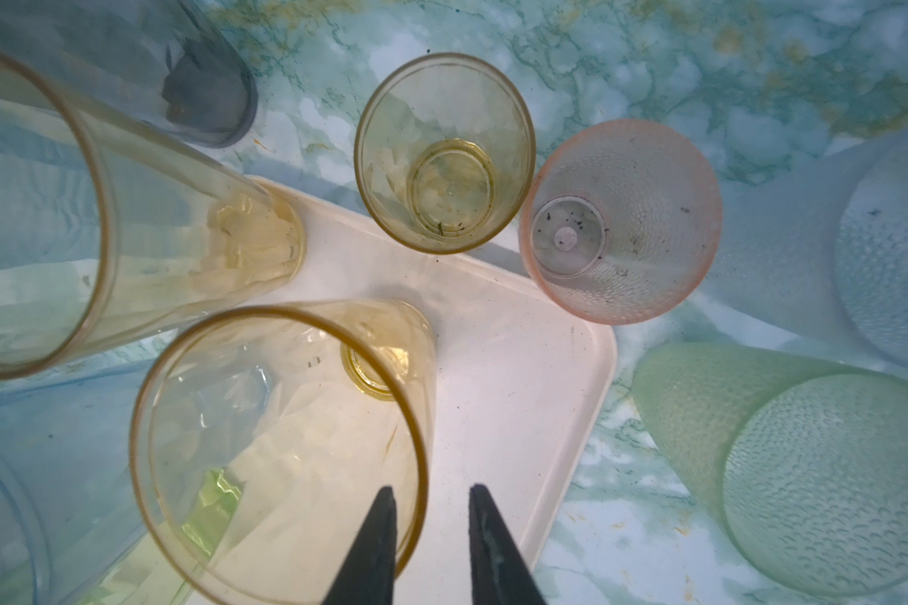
- Compute the left/right, up/down and forward/back components of the move to the pale blue tumbler @ column 18, row 513, in the hand frame.
1: left: 0.119 m / down: 0.010 m / forward: 0.006 m
2: right: 0.119 m / down: 0.010 m / forward: 0.006 m
- 1
